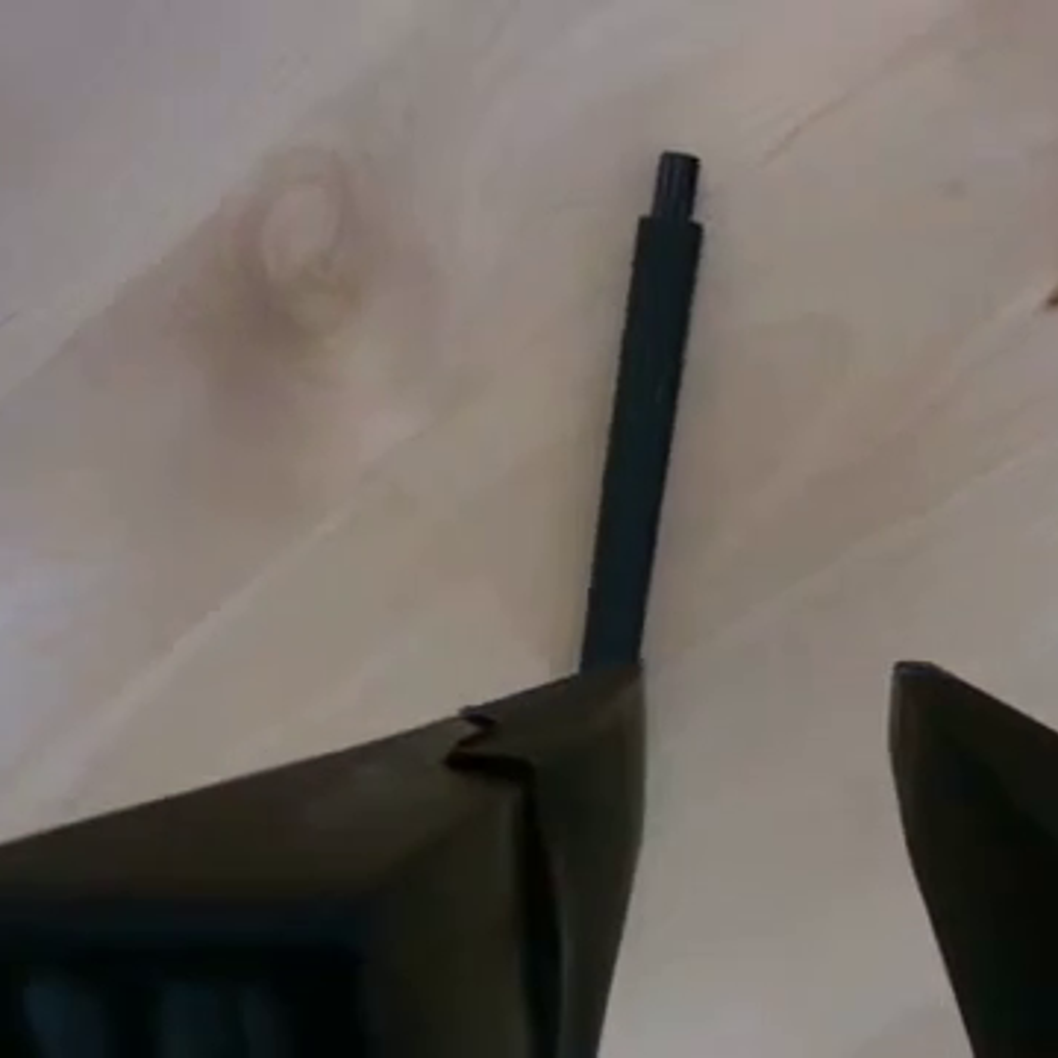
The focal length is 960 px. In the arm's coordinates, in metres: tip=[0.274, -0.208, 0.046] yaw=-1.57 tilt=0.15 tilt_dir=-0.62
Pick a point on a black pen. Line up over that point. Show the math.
Black pen: pixel (642, 412)
Spot straight below the gripper: (687, 583)
Gap right in the image ≈ -0.008 m
Gap up in the image ≈ 0.028 m
Image right, in the arm's axes = (cos(yaw), sin(yaw)) = (cos(-1.57), sin(-1.57)) = (0.001, -1.000)
Image up, in the arm's axes = (-sin(yaw), cos(yaw)) = (1.000, 0.001)
Move = gap right · image right + gap up · image up = -0.008 · (0.001, -1.000) + 0.028 · (1.000, 0.001) = (0.028, 0.008) m
New position = tip + move = (0.274, -0.208) + (0.028, 0.008) = (0.302, -0.200) m
Distance to move = √(0.028² + 0.008²) = 0.029 m
Lined up before the move (within 0.02 m)? 0.029 ≥ 0.02, so no
